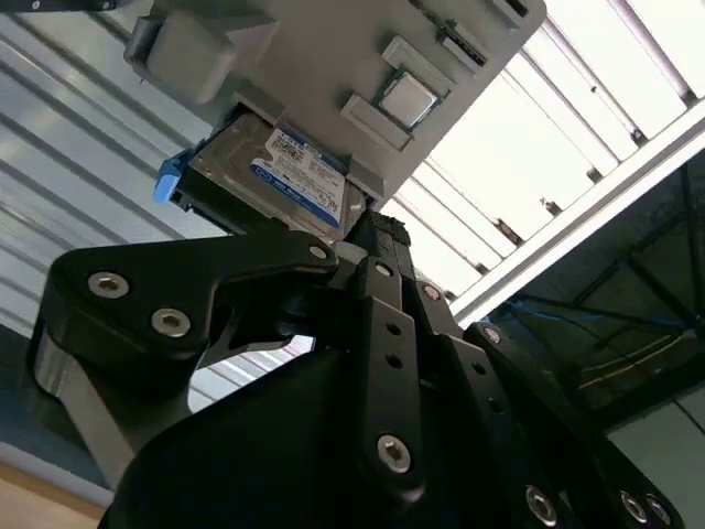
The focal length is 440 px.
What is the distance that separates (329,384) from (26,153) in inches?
15.60

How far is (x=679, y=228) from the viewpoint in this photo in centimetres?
124.0

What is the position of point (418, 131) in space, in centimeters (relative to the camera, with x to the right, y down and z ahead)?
(5.1, -9.8, 32.9)

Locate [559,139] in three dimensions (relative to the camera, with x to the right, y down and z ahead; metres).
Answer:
(0.163, -0.095, 0.339)

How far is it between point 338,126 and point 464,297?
0.200 metres

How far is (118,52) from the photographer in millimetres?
316

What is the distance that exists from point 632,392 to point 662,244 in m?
0.576

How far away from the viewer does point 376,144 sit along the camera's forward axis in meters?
0.337

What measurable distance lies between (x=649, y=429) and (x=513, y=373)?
1883mm

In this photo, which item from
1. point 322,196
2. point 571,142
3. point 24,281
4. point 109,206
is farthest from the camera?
point 24,281

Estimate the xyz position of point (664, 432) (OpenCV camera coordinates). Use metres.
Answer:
(1.112, 0.607, 1.528)

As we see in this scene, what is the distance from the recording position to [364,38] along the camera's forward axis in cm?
29.9

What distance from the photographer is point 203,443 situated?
62 mm

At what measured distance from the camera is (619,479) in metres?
0.086

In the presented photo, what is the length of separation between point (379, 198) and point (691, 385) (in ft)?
5.506

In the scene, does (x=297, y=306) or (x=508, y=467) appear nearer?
(x=508, y=467)

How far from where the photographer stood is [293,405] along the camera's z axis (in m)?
0.076

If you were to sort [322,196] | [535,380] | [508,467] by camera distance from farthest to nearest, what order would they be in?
1. [322,196]
2. [535,380]
3. [508,467]

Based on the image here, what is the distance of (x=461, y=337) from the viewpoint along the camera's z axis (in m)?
0.119

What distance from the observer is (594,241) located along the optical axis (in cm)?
128.6

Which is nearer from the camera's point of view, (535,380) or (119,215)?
(535,380)

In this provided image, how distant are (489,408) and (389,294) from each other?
40 millimetres
